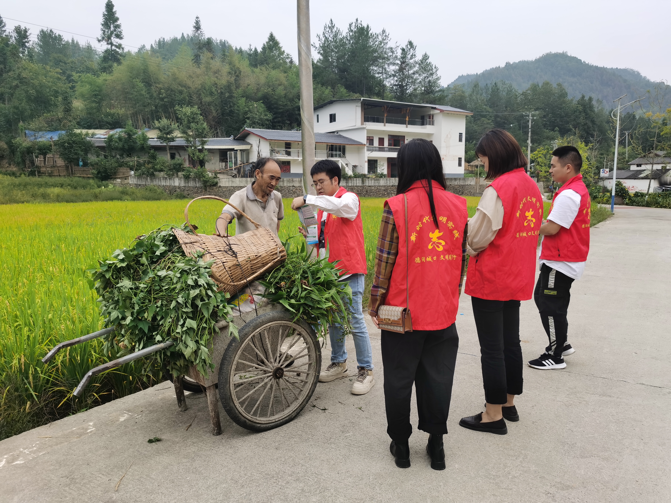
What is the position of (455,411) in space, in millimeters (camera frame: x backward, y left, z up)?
(-2959, -800, -1064)

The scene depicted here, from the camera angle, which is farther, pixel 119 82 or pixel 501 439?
pixel 119 82

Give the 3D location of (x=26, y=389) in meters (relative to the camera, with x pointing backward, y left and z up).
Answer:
(-2.95, 2.05, -0.92)

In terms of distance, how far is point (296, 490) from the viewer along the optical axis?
7.13 feet

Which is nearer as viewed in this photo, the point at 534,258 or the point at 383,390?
the point at 534,258

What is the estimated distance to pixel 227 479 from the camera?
2244mm

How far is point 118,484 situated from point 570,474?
2.28m

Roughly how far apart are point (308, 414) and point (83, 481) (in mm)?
1293

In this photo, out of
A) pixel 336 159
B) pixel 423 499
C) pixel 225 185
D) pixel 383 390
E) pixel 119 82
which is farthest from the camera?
pixel 119 82

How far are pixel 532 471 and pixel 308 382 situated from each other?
136 centimetres

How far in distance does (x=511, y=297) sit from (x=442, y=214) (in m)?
0.76

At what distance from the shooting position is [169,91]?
49188 millimetres

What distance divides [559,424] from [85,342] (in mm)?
3093

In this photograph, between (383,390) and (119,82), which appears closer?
(383,390)

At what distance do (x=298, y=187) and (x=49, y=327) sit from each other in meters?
30.0

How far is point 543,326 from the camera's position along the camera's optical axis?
3.78m

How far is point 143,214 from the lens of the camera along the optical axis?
13844 millimetres

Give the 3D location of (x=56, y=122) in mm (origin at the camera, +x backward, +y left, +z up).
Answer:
(-40594, 25460, 11795)

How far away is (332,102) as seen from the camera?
143 ft

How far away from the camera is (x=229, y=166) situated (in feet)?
124

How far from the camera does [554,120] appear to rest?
74125 millimetres

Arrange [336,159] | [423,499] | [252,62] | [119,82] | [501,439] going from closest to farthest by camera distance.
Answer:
[423,499] → [501,439] → [336,159] → [119,82] → [252,62]

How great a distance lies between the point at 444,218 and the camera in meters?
2.25
